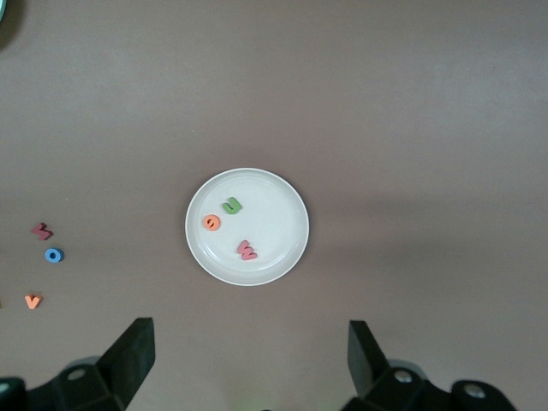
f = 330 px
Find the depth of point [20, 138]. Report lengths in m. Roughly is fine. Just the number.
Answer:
0.52
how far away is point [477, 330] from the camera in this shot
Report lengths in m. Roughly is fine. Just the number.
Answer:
0.61
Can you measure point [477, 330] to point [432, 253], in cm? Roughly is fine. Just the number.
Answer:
19
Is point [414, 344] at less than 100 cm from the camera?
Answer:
yes
